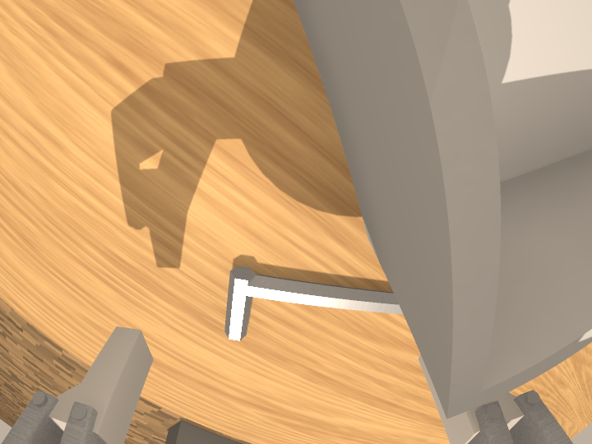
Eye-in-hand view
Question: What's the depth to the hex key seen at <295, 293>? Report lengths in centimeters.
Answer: Close to 10.9 cm.

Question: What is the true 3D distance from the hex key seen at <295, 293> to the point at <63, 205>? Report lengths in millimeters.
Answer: Somewhere around 100 mm.

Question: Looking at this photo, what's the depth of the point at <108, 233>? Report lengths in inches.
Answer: That's 4.2 in.

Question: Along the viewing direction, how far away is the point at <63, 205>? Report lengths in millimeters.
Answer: I'd estimate 100 mm.

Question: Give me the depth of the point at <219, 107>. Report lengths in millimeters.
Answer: The point at <219, 107> sits about 88 mm away.

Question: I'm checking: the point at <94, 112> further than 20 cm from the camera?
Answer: no

